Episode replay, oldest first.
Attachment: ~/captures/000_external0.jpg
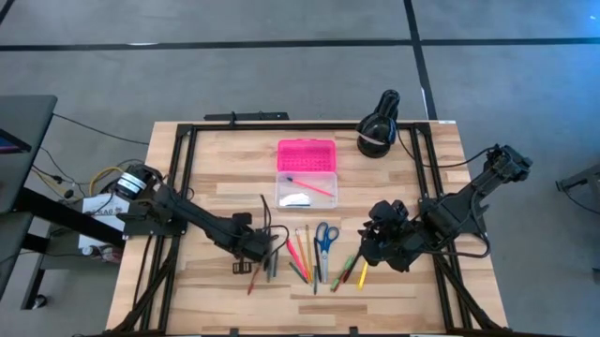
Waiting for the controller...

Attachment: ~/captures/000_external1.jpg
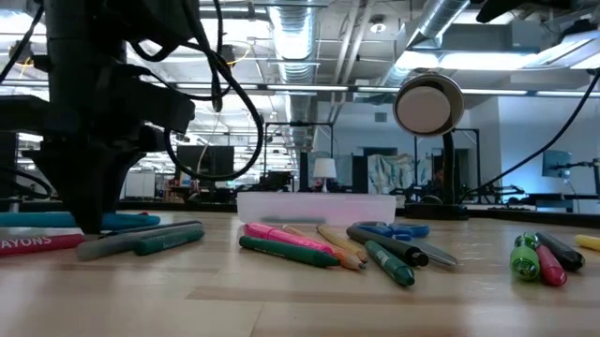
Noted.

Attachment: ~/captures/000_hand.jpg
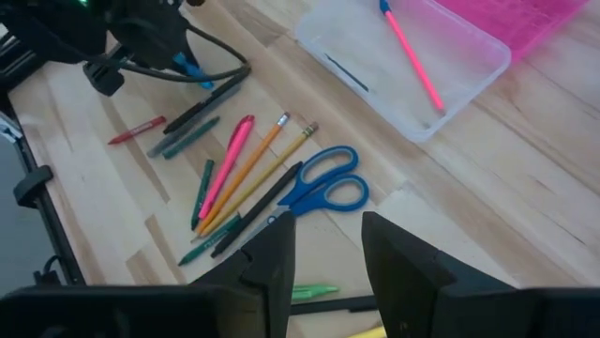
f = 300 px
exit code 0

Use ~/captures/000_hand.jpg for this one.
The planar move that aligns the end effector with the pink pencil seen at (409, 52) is 11.9 cm to the right and 6.2 cm up.
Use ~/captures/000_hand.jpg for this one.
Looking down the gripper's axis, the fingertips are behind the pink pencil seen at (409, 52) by 29.2 cm.
